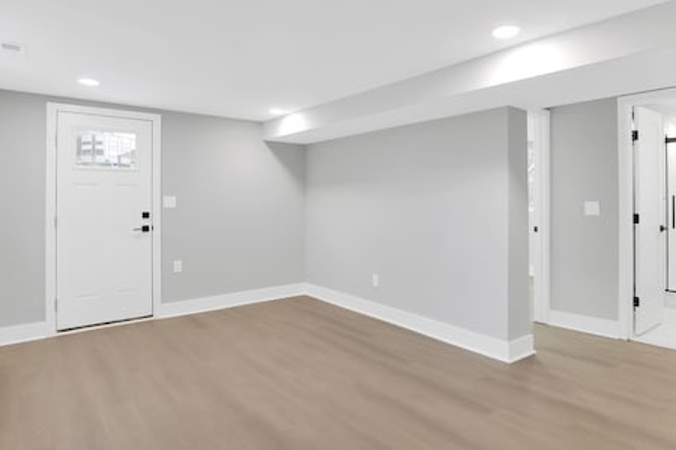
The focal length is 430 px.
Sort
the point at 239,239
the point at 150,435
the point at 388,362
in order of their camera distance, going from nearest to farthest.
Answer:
1. the point at 150,435
2. the point at 388,362
3. the point at 239,239

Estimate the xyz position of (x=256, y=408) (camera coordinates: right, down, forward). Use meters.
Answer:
(-0.50, 1.16, 2.89)

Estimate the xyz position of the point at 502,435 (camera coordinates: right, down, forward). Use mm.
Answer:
(927, 1170, 2401)

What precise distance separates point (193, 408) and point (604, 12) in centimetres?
339

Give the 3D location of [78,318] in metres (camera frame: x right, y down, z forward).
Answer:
(-2.60, 0.93, 4.75)

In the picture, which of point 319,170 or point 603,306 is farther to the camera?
point 319,170

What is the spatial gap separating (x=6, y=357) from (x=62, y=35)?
2.79m

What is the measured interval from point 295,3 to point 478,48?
1285 millimetres

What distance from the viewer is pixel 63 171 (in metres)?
4.60

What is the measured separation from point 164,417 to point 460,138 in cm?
311

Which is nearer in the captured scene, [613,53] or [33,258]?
[613,53]

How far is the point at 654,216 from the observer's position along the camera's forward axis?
13.2 ft

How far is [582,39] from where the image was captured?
7.64 ft

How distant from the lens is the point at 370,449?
2358mm

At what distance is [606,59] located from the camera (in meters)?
2.22

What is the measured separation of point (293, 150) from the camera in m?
6.09

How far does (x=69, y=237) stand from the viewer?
4.66 m

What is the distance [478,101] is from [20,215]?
435 centimetres

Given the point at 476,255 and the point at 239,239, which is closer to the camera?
the point at 476,255

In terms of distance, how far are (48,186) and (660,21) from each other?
5184 mm

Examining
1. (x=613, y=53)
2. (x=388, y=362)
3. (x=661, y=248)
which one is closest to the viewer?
(x=613, y=53)

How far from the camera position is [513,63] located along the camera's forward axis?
2708mm

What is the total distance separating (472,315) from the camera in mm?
3817
